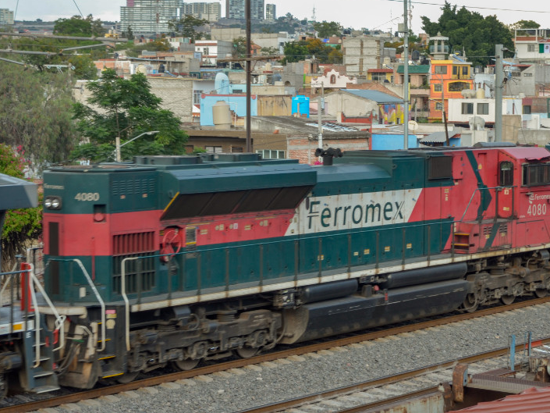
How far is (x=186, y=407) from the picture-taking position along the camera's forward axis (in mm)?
11888

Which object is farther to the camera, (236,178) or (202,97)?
(202,97)

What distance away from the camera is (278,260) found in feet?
49.3

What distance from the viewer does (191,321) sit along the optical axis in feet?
45.0

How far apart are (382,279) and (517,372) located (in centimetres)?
644

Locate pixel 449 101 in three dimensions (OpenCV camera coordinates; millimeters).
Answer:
(15253, -9198, 73083)

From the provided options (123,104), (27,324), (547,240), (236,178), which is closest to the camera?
(27,324)

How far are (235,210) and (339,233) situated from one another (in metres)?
2.74

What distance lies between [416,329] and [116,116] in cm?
1485

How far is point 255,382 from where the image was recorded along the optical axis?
13183 mm

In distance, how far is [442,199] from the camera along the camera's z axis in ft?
59.4

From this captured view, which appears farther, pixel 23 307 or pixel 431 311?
pixel 431 311

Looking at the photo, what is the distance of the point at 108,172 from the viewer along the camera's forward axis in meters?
12.6

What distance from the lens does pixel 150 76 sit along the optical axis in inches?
2563

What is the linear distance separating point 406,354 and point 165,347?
4583mm

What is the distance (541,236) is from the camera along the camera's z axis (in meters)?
20.1

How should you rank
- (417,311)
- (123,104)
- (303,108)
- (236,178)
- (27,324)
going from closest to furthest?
(27,324)
(236,178)
(417,311)
(123,104)
(303,108)

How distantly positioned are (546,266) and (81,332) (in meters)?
12.6

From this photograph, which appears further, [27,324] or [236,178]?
[236,178]

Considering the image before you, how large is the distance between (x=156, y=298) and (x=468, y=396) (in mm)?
5728

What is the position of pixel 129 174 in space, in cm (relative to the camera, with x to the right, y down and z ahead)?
(-227, -50, 1290)

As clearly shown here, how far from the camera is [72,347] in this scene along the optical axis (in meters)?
12.4

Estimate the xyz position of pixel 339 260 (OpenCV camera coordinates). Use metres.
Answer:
(1.25, 1.04, 16.08)
